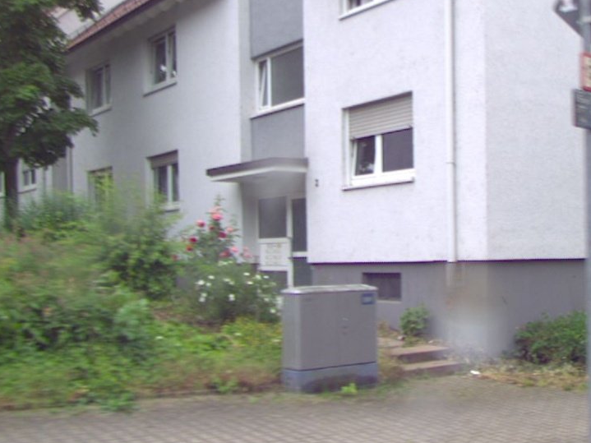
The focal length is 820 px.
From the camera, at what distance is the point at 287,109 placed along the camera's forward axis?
15253 mm

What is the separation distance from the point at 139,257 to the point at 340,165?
437 centimetres

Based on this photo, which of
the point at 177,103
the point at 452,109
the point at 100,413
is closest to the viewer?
the point at 100,413

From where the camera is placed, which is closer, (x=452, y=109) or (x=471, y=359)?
(x=471, y=359)

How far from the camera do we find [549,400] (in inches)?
341

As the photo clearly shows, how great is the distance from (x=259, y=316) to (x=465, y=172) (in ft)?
11.3

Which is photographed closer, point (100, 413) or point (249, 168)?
point (100, 413)

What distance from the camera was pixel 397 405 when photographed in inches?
317

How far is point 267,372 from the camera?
29.0ft

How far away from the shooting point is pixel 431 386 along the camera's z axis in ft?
30.6

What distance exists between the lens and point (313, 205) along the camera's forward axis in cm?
1417

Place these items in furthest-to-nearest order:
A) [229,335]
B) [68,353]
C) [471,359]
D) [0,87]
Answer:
1. [0,87]
2. [471,359]
3. [229,335]
4. [68,353]

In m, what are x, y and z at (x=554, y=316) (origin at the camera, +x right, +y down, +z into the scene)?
(3.68, 1.29, 11.30)

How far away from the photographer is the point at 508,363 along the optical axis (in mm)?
10665

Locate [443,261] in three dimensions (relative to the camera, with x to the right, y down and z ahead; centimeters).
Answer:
(215, 56, 1164)

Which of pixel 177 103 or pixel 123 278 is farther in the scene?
pixel 177 103

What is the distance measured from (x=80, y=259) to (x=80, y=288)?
126 cm

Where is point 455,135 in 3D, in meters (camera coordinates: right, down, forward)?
(2.25, -1.16, 11.35)

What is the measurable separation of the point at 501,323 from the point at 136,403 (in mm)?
5545

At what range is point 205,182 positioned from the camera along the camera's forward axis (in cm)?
1736

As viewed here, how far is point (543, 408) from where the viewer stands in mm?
8229

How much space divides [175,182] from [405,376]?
1054 centimetres

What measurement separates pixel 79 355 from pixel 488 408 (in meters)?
4.14
